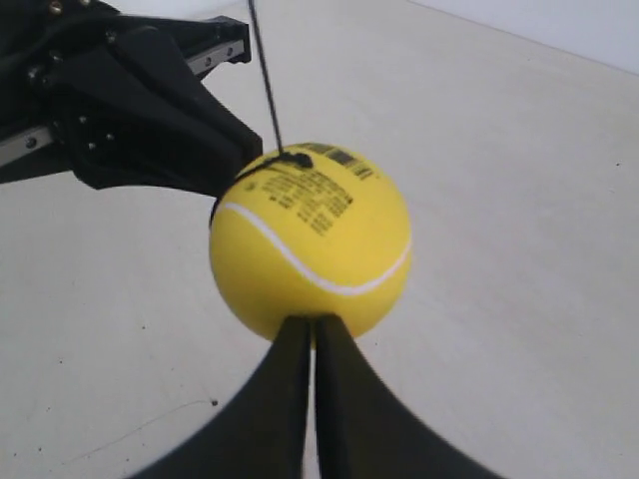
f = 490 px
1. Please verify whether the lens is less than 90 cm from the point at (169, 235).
Yes.
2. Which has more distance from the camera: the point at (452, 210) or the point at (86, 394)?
The point at (452, 210).
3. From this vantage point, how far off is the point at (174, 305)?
35.7 cm.
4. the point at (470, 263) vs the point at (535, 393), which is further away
The point at (470, 263).
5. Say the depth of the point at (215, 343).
32.5 cm.
